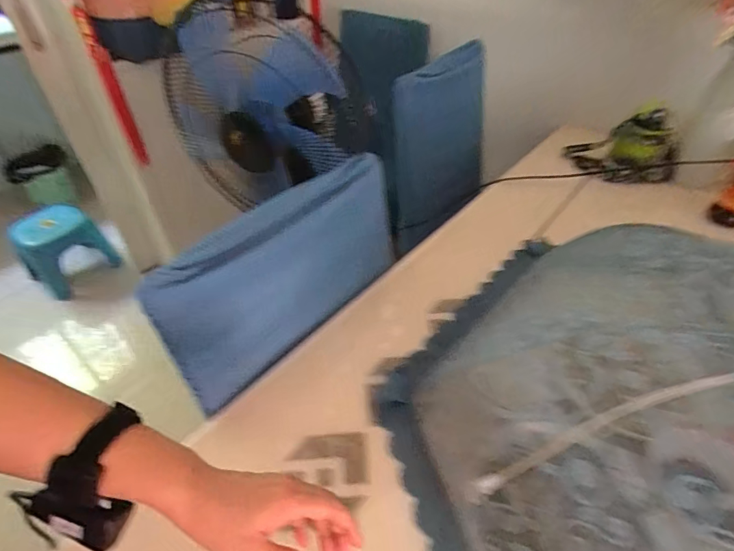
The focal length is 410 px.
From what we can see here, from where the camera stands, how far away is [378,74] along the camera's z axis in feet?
3.412

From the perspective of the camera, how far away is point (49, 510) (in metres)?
0.324

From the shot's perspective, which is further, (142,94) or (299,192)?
(142,94)

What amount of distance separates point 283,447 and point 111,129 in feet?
4.203

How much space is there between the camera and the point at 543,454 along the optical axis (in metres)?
0.384

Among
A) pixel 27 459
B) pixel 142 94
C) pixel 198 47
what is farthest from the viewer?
pixel 142 94

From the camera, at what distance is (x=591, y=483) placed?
35.2 centimetres

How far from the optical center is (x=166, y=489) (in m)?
0.310

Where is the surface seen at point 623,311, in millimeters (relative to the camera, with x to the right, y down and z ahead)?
(253, 34, 404)

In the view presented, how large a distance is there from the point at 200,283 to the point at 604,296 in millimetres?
439

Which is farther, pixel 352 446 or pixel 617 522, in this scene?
pixel 352 446

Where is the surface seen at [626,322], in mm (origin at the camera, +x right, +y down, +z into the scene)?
(245, 43, 388)

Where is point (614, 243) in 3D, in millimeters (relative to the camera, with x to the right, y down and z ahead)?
(323, -43, 532)

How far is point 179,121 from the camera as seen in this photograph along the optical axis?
71.9cm

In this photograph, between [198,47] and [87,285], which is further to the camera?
[87,285]

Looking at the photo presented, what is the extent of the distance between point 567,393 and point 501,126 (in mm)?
908

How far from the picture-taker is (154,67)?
1013 millimetres

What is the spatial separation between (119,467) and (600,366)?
1.316 feet

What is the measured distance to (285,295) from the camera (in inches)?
22.76

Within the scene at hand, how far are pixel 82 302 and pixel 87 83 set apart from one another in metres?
0.983

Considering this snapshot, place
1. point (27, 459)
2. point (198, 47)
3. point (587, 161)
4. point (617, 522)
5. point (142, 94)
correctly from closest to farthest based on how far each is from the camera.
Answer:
point (27, 459)
point (617, 522)
point (198, 47)
point (587, 161)
point (142, 94)

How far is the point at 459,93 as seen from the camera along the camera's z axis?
95.3cm

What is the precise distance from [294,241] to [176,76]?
0.729 metres
